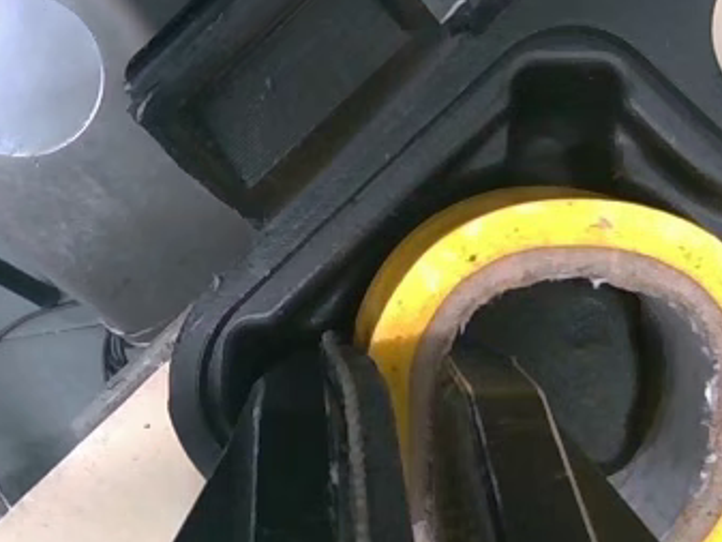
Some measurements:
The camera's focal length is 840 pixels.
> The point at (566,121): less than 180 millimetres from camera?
yes
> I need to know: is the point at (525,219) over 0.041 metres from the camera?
yes
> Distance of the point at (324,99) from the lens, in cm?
approximately 9.8 centimetres
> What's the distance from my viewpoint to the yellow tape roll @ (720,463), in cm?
approximately 9.6 centimetres
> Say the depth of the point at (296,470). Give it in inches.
approximately 2.8 inches
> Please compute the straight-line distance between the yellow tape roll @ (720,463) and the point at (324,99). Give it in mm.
approximately 61 millimetres
